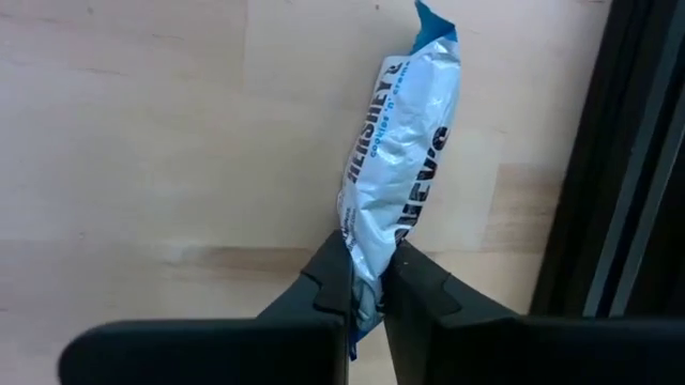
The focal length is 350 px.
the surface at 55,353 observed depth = 96 mm.
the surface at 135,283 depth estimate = 97 mm.
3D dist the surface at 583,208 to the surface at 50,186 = 162 mm.
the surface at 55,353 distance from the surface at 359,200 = 95 mm.
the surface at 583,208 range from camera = 121 mm.
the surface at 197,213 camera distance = 97 mm.
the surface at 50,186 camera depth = 86 mm.
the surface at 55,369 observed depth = 97 mm.
